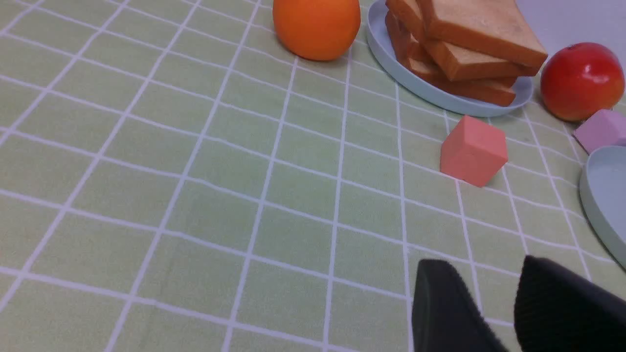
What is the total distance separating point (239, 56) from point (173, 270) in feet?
0.713

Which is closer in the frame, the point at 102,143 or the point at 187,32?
the point at 102,143

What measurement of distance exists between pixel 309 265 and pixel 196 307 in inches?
2.73

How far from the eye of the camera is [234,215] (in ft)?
0.868

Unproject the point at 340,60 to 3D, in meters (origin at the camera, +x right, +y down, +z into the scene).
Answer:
(0.024, -0.119, 0.433)

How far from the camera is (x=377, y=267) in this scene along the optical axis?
0.900 ft

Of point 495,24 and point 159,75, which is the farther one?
point 495,24

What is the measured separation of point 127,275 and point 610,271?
1.141 ft

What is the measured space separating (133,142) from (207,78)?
93mm

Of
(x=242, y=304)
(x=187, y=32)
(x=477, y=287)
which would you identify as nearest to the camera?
(x=242, y=304)

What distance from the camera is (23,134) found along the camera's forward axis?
0.255 meters

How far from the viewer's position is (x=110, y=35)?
1.124ft

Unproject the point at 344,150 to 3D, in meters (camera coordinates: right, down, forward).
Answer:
(0.022, -0.024, 0.343)

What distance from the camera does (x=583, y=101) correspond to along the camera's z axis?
17.15 inches

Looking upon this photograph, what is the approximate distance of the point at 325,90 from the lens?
39.2 centimetres

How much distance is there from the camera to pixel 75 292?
20.5 centimetres

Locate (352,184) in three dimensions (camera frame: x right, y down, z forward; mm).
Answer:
(26, 2, 319)

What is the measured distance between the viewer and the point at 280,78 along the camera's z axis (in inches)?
15.00

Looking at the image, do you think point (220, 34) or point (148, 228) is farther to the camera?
point (220, 34)

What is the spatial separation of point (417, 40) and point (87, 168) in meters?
0.300

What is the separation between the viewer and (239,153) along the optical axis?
30.1 cm

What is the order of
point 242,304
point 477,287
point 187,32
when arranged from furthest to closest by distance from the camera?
point 187,32, point 477,287, point 242,304

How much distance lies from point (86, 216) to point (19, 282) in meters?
0.045
